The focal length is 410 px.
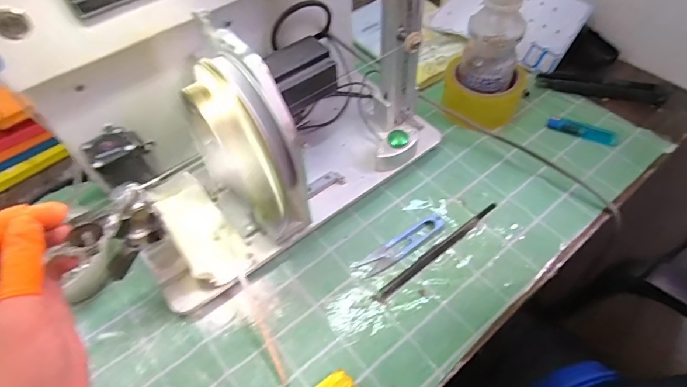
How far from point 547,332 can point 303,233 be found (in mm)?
329

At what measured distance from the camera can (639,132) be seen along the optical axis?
50.4 cm

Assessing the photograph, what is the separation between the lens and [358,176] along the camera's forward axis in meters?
0.462

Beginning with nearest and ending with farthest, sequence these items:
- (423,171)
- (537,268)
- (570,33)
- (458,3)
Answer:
(537,268) < (423,171) < (570,33) < (458,3)

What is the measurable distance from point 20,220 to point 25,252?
2.2 centimetres

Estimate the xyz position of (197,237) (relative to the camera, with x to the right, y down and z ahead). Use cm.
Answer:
(-14.8, 4.5, 41.5)

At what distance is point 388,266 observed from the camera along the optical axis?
41.7 cm

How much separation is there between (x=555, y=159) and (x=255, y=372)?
396mm

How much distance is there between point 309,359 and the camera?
0.367 m

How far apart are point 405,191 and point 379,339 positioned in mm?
169

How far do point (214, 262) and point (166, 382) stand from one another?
0.111 metres

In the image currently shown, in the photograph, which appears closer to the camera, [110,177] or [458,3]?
[110,177]

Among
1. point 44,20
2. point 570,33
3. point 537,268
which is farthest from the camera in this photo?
point 570,33

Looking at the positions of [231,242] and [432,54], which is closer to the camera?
[231,242]

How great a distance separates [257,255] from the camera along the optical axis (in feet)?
1.326

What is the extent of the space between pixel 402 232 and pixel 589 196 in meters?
0.211

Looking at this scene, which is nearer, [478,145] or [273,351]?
[273,351]

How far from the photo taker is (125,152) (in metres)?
0.381

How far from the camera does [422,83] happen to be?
0.580 metres

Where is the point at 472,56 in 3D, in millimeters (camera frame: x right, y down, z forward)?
(153, -162, 486)

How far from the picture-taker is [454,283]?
40.3 centimetres

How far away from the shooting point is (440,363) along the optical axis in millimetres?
357

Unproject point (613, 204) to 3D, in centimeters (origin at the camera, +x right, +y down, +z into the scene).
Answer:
(29.1, 1.2, 44.1)
